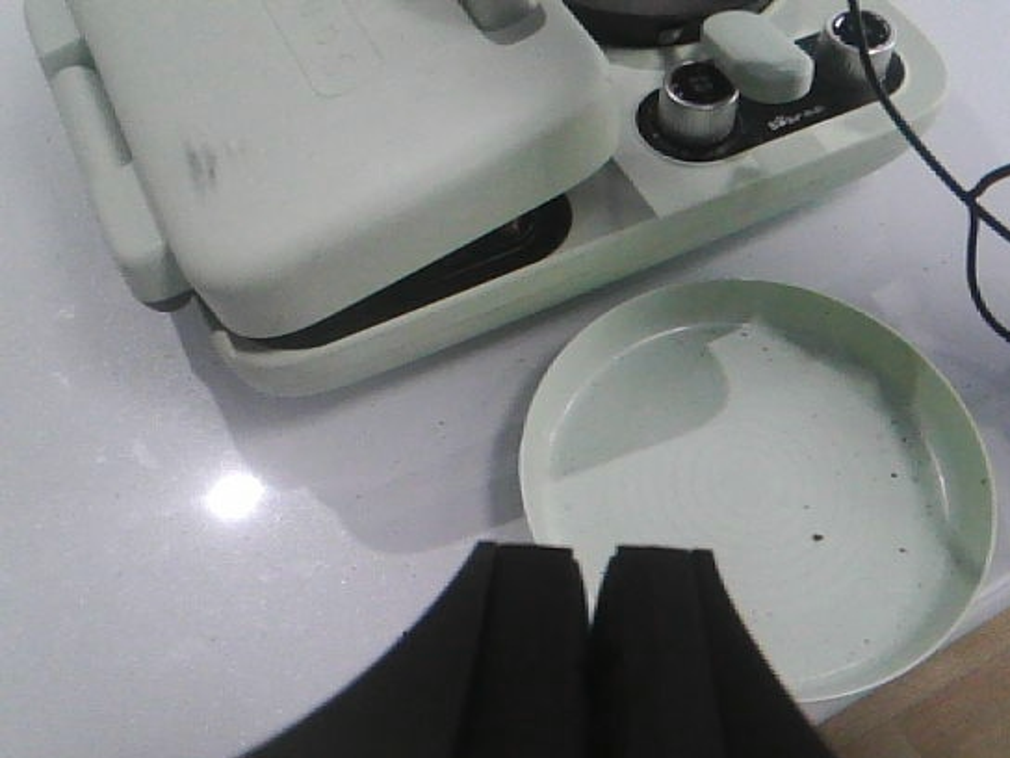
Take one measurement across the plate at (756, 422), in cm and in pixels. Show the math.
Physical size: about 18.4 cm
Edges: (554, 364), (978, 582)
Apparent size = sqrt((978 - 554)^2 + (582 - 364)^2) = 477 px
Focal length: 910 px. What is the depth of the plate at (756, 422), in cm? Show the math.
Depth = focal length * physical size / apparent size = 910 * 18.4 / 477 = 35.1 cm
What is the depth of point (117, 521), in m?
0.357
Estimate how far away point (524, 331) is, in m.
0.410
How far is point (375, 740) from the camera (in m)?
0.074
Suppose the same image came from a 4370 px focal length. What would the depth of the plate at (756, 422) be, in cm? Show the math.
Depth = focal length * physical size / apparent size = 4370 * 18.4 / 477 = 168.6 cm
